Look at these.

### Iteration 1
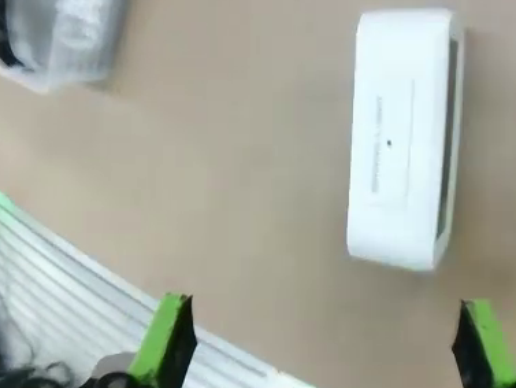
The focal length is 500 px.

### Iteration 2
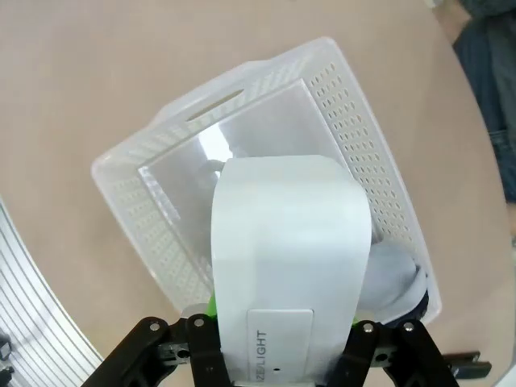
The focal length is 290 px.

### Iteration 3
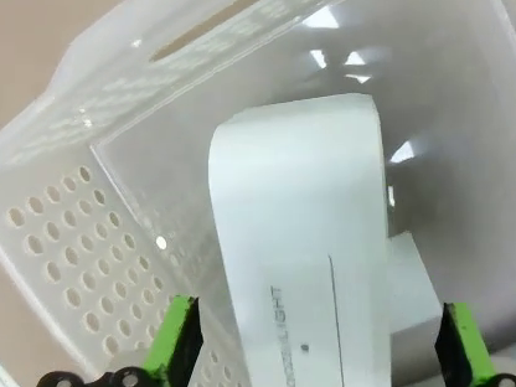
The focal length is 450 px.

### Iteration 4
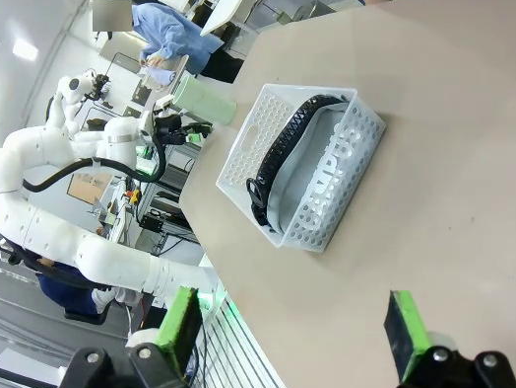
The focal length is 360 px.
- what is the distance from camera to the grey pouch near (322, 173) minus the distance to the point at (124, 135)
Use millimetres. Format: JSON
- {"answer_mm": -674}
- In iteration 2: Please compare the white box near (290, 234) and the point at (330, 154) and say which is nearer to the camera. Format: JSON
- {"answer": "white box near (290, 234)"}
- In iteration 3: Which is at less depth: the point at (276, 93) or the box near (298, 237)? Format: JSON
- {"answer": "box near (298, 237)"}
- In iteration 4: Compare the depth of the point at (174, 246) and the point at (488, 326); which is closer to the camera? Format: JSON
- {"answer": "point at (488, 326)"}
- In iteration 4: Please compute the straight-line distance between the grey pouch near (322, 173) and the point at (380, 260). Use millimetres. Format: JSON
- {"answer_mm": 124}
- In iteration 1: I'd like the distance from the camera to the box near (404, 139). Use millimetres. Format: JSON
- {"answer_mm": 233}
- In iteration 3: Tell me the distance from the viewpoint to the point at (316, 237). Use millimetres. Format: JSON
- {"answer_mm": 121}
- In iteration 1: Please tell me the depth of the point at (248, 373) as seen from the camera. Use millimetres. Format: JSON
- {"answer_mm": 572}
